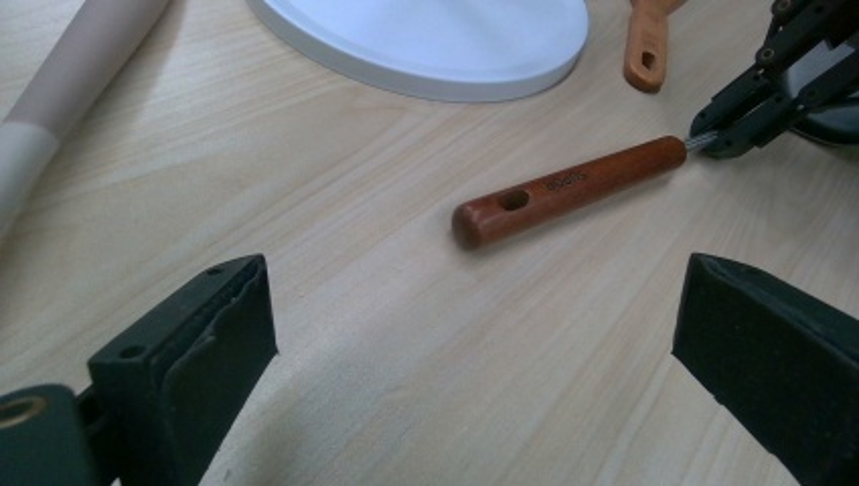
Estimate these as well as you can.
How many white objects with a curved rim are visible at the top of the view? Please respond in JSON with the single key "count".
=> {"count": 1}
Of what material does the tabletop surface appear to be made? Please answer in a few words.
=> Light wood or wood-effect laminate
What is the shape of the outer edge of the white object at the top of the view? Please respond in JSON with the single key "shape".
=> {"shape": "round"}
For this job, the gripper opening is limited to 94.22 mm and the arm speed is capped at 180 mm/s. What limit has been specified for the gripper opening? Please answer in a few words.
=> 94.22 mm
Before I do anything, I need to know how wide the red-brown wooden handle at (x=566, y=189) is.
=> 16 mm.
